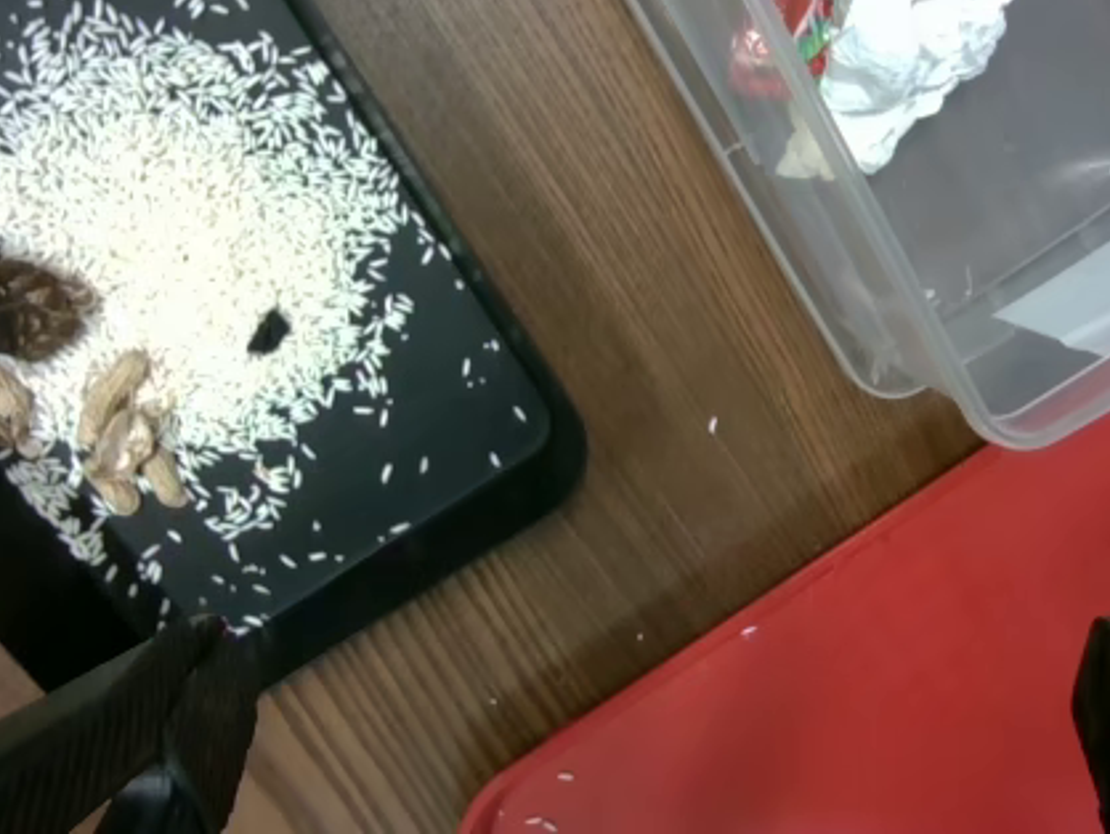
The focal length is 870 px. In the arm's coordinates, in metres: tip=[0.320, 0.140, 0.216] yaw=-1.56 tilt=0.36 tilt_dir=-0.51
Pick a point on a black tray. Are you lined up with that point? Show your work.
Black tray: at (65, 620)
Going straight down, the gripper lands at: (547, 364)
Gap right in the image ≈ -0.167 m
Gap up in the image ≈ -0.086 m
Image right, in the arm's axes = (cos(yaw), sin(yaw)) = (cos(-1.56), sin(-1.56)) = (0.011, -1.000)
Image up, in the arm's axes = (-sin(yaw), cos(yaw)) = (1.000, 0.011)
Move = gap right * image right + gap up * image up = -0.167 * (0.011, -1.000) + (-0.086) * (1.000, 0.011) = (-0.088, 0.166) m
Target = tip + move = (0.320, 0.140) + (-0.088, 0.166) = (0.232, 0.306) m
Distance to move = sqrt((-0.088)^2 + 0.166^2) = 0.188 m
Lined up (within 0.02 m)? 0.188 >= 0.02, so no
